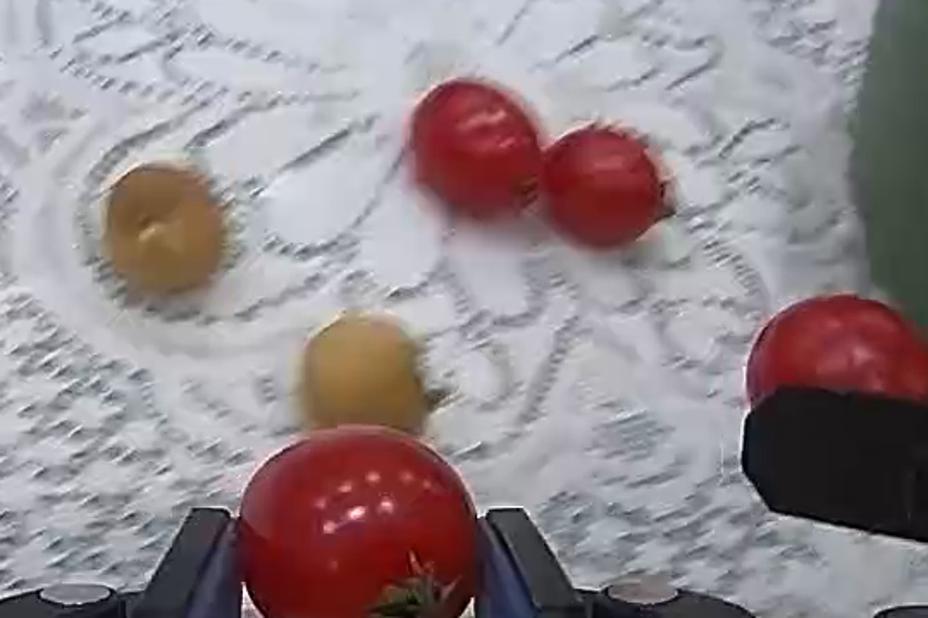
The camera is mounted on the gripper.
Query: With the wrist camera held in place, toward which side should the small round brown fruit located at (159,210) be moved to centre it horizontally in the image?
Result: right
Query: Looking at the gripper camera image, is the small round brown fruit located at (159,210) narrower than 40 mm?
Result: Yes.
